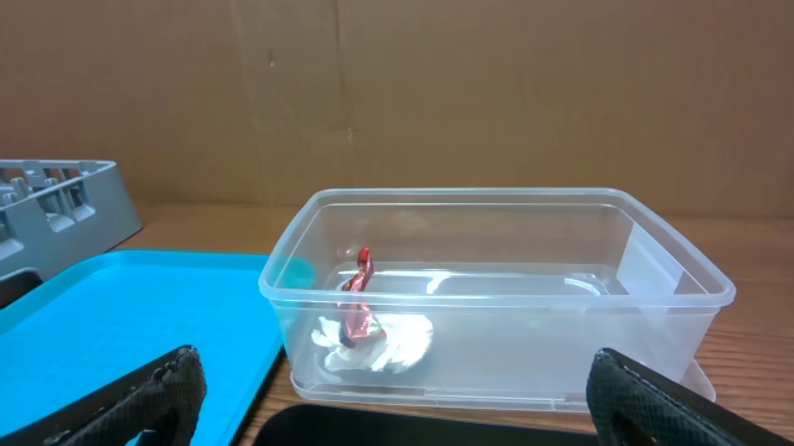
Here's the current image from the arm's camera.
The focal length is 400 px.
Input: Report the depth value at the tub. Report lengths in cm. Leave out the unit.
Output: 25.3
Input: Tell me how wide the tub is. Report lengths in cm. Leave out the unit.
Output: 29.0
